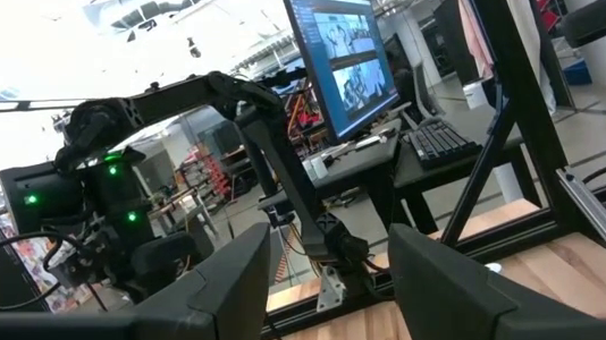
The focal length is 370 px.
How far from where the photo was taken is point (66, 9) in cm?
358.6

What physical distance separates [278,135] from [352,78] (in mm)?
595

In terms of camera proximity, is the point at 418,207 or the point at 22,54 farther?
the point at 22,54

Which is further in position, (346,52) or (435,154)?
(346,52)

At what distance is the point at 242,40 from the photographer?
473.3 centimetres

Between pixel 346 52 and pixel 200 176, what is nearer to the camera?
pixel 346 52

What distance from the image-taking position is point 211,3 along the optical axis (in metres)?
4.610

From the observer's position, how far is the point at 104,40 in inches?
156.50

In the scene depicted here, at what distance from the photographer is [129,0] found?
13.003 feet

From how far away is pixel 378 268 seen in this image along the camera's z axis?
0.677m

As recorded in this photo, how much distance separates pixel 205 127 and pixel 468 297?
17.162 ft

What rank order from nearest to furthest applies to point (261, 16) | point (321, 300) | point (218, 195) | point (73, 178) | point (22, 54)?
point (73, 178)
point (321, 300)
point (22, 54)
point (261, 16)
point (218, 195)

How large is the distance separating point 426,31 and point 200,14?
9.430 ft

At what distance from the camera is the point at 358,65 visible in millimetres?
1180

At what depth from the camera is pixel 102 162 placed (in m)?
0.417

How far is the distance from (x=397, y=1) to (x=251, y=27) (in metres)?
1.888

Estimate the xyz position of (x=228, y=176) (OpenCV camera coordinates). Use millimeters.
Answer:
(-1055, 88, 5190)

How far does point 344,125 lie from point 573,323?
3.193 ft

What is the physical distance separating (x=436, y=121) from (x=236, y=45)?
3.913m

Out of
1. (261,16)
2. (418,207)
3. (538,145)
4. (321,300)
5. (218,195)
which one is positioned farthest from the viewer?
(218,195)

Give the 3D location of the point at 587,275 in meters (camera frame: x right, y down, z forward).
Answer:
(0.370, 0.138, 0.478)

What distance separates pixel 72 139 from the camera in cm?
39.7

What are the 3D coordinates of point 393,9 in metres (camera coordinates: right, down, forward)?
(1.143, -2.042, 4.697)
